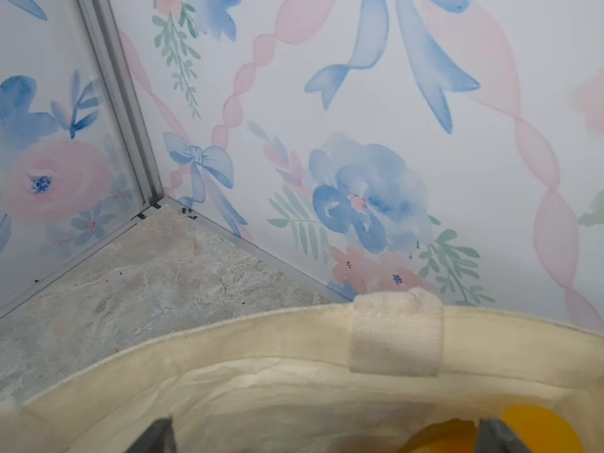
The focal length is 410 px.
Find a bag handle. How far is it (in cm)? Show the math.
Position in the image: (395, 320)
Edge pixels: (350, 330), (442, 332)
Span in pixels = √((442 − 350)² + (332 − 330)²) = 92 px
True span ≈ 3.9 cm
Distance from the camera = focal length × true span ÷ span in pixels = 410 × 3.9 ÷ 92 = 17.4 cm
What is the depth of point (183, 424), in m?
0.204
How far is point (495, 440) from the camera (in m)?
0.084
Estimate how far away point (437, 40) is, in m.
0.339
